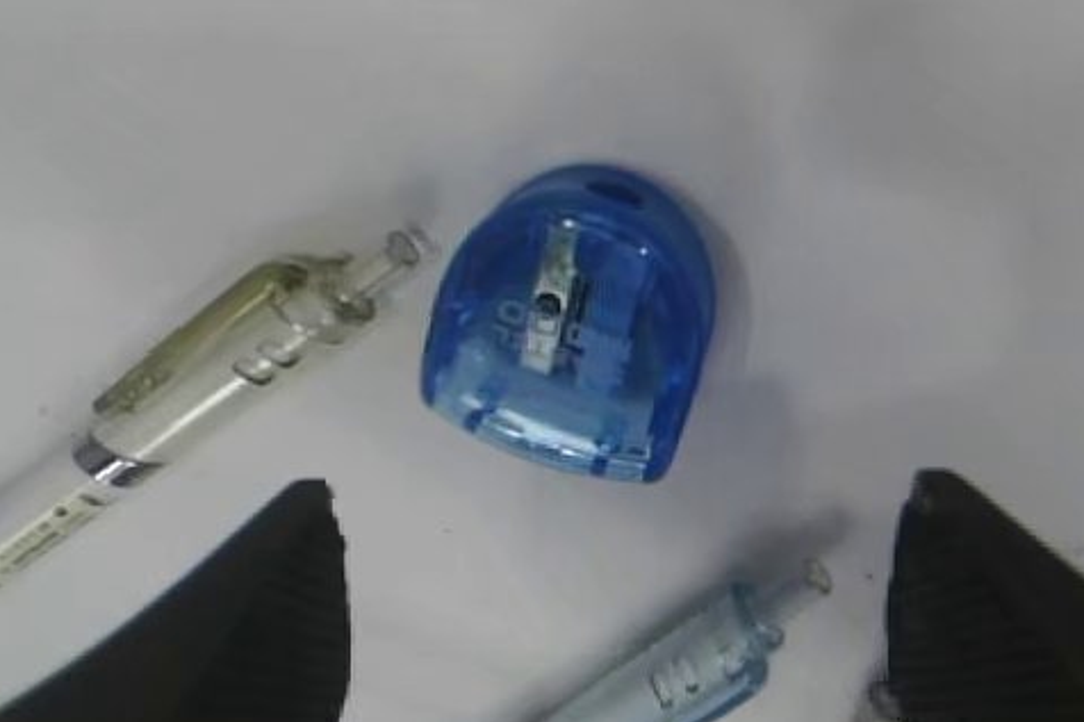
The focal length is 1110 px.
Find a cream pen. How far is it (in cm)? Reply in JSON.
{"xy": [165, 431], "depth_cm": 16.9}
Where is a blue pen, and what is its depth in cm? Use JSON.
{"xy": [650, 691], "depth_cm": 16.9}
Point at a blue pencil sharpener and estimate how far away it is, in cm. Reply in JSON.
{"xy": [568, 326], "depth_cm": 14.8}
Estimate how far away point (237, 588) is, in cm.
9.2
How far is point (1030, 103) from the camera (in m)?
0.143
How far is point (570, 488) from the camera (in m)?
0.171
